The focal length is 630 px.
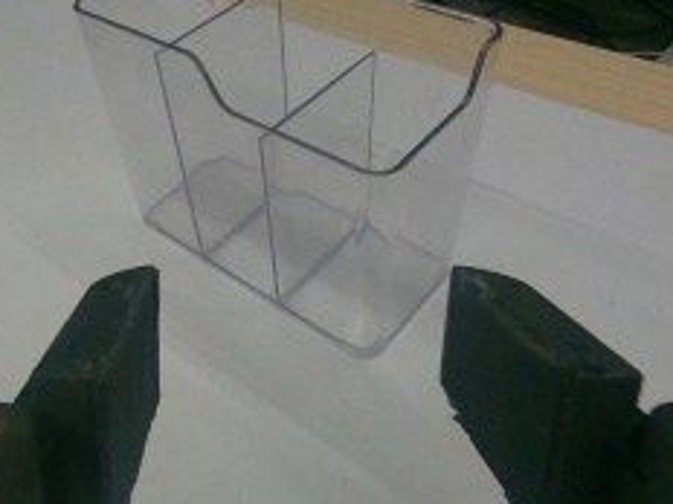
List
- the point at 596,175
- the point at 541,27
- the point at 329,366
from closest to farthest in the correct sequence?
the point at 329,366 → the point at 596,175 → the point at 541,27

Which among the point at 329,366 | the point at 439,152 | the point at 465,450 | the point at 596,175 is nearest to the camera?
the point at 439,152

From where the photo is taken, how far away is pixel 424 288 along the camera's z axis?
0.784 feet

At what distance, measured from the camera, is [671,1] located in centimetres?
164.7

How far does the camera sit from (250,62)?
230 millimetres

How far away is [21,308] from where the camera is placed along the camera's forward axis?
0.241m

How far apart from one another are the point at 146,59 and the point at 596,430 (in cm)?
17.0

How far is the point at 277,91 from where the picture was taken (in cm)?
24.8

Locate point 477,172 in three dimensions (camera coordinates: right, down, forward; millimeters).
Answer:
(62, -36, 298)

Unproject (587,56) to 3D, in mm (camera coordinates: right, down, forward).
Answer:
(147, -116, 405)

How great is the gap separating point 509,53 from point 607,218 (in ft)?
0.555

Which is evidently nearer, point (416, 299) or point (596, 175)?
point (416, 299)

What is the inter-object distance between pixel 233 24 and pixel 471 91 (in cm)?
8.4

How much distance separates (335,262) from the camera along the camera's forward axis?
0.200 m

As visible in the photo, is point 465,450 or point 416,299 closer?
point 465,450

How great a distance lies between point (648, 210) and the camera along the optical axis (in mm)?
281

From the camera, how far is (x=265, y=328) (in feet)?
0.776

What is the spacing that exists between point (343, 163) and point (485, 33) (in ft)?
0.205

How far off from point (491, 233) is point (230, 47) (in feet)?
0.425

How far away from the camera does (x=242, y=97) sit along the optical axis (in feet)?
0.776

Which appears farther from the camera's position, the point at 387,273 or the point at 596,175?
the point at 596,175

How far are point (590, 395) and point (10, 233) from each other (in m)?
0.266

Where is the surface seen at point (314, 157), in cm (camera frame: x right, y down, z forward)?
(-0.7, -2.5, 17.3)
